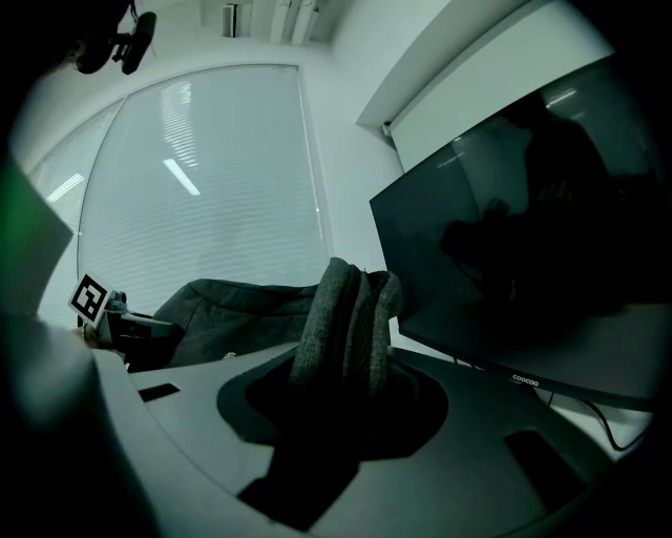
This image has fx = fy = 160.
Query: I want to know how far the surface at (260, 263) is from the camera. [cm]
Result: It's 50.8 centimetres away.
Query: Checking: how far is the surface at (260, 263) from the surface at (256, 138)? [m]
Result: They're about 0.520 metres apart.
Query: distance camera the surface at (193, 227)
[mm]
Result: Its depth is about 426 millimetres.
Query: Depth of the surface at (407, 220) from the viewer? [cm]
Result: I'd say 28.6 centimetres.
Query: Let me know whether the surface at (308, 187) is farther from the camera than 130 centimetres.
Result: No
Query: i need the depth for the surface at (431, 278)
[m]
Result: The surface at (431, 278) sits about 0.271 metres away.
